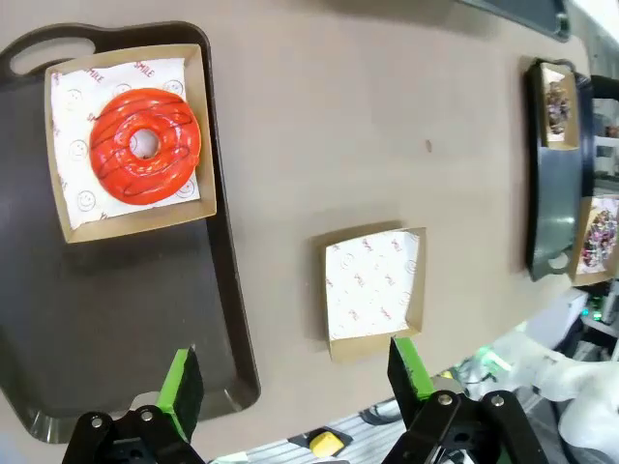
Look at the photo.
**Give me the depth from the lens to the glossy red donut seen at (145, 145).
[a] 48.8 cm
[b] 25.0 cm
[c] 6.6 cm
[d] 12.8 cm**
b

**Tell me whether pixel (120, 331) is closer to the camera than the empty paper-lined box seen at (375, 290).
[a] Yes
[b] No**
a

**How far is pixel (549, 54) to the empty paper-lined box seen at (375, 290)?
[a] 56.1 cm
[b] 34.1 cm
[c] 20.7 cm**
a

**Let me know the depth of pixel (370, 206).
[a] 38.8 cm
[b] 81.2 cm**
a

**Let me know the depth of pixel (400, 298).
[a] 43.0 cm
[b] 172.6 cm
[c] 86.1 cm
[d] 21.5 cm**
a

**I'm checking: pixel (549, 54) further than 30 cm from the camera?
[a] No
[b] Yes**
b

